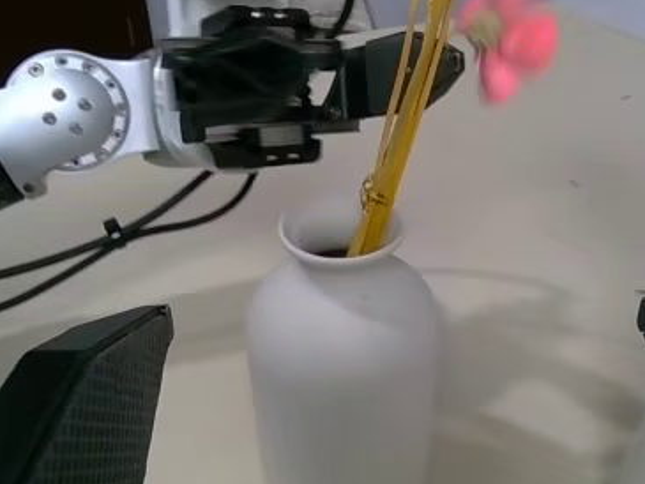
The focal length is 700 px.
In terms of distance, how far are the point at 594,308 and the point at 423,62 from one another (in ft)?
0.85

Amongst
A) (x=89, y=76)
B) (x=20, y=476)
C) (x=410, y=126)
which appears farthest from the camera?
(x=89, y=76)

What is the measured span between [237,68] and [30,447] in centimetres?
17.9

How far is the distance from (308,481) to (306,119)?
0.14 metres

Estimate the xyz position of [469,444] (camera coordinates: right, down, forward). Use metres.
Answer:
(0.069, 0.095, 0.323)

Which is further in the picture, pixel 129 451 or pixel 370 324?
pixel 370 324

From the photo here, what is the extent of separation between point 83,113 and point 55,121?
0.01m

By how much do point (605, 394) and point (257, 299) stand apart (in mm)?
198

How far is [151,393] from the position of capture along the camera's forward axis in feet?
0.30

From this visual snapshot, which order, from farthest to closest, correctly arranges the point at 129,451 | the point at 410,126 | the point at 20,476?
the point at 410,126, the point at 129,451, the point at 20,476

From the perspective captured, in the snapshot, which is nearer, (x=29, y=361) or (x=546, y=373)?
(x=29, y=361)

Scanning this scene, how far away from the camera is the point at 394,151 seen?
219 millimetres

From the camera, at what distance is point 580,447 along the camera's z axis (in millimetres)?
319

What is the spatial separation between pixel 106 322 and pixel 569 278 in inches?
15.10

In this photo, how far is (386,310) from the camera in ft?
0.78

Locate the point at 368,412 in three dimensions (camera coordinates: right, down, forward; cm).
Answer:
(1.6, 6.0, 24.4)

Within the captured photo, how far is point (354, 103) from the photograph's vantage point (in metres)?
0.27

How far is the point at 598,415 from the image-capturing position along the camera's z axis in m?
0.34

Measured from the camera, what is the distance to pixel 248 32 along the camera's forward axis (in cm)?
22.3

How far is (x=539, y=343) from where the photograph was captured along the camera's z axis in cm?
38.0

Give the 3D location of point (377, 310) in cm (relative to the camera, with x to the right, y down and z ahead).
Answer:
(1.9, 2.3, 23.5)

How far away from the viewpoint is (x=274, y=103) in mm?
229

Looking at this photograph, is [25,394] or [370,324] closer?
[25,394]
